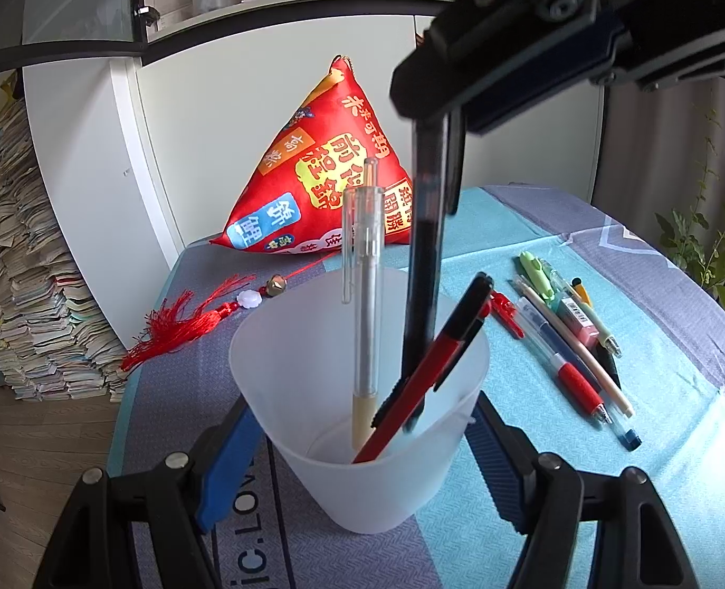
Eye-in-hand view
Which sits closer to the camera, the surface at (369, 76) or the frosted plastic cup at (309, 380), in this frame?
the frosted plastic cup at (309, 380)
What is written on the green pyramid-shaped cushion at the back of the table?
The cushion is red, not green; it has Chinese characters.
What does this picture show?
A gripper is positioned around a translucent cup holding pens on a cloth-covered table, with more stationery and a red pyramid-shaped cushion nearby.
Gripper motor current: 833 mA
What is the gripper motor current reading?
The gripper motor current is 833 mA.
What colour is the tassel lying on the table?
Red
